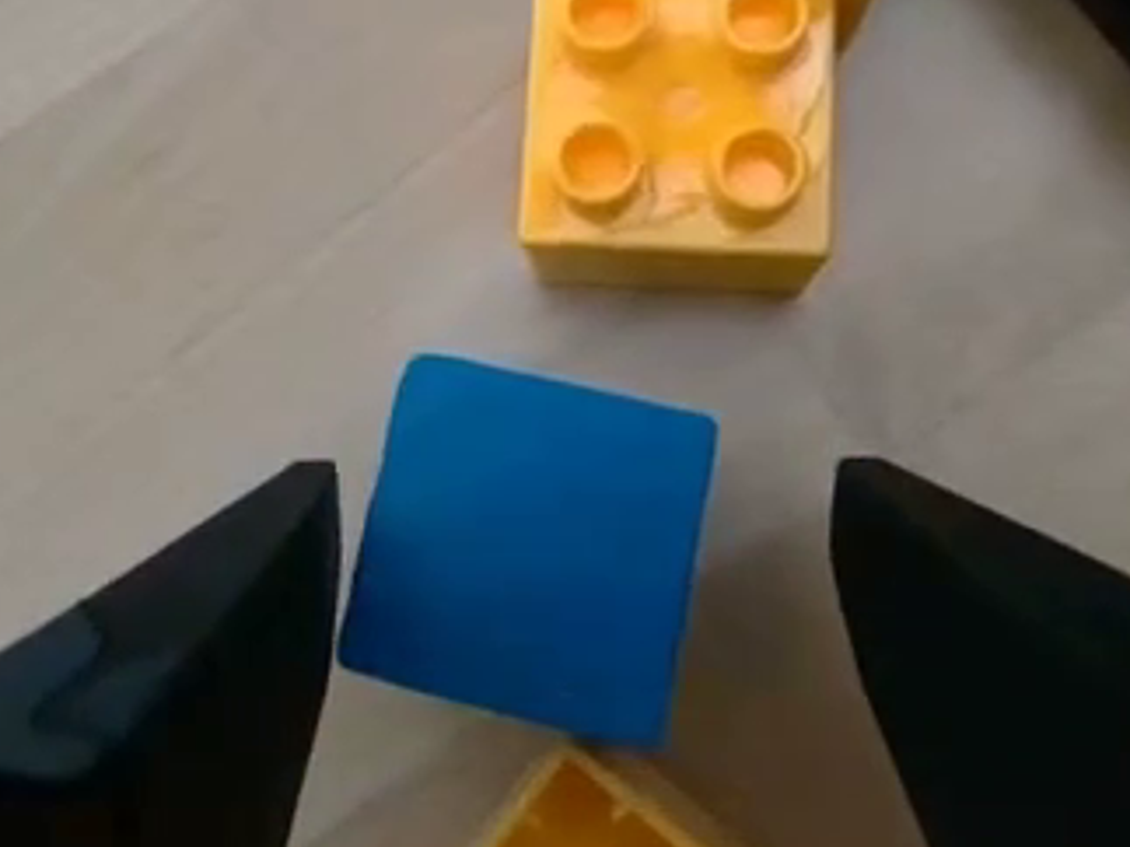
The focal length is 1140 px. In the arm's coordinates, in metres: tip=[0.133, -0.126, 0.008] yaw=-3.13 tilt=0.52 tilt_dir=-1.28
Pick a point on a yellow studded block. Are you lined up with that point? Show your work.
Yellow studded block: pixel (680, 68)
Spot straight below the gripper: (617, 514)
Offset right in the picture ~ 0.007 m
Offset up in the picture ~ 0.047 m
Picture right, in the arm's axes = (cos(yaw), sin(yaw)) = (cos(-3.13), sin(-3.13)) = (-1.000, -0.012)
Picture up, in the arm's axes = (-sin(yaw), cos(yaw)) = (0.012, -1.000)
Move = offset right * picture right + offset up * picture up = 0.007 * (-1.000, -0.012) + 0.047 * (0.012, -1.000) = (-0.006, -0.047) m
Goal = tip + move = (0.133, -0.126) + (-0.006, -0.047) = (0.127, -0.173) m
Length of the move = sqrt((-0.006)**2 + (-0.047)**2) = 0.047 m
Lined up (within 0.02 m)? 0.047 >= 0.02, so no
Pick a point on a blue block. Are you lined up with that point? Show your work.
Blue block: pixel (547, 474)
Spot straight below the gripper: (617, 514)
Offset right in the picture ~ -0.007 m
Offset up in the picture ~ 0.004 m
Picture right, in the arm's axes = (cos(yaw), sin(yaw)) = (cos(-3.13), sin(-3.13)) = (-1.000, -0.012)
Picture up, in the arm's axes = (-sin(yaw), cos(yaw)) = (0.012, -1.000)
Move = offset right * picture right + offset up * picture up = -0.007 * (-1.000, -0.012) + 0.004 * (0.012, -1.000) = (0.007, -0.004) m
Goal = tip + move = (0.133, -0.126) + (0.007, -0.004) = (0.140, -0.130) m
Length of the move = sqrt(0.007**2 + (-0.004)**2) = 0.008 m
Lined up (within 0.02 m)? 0.008 < 0.02, so yes
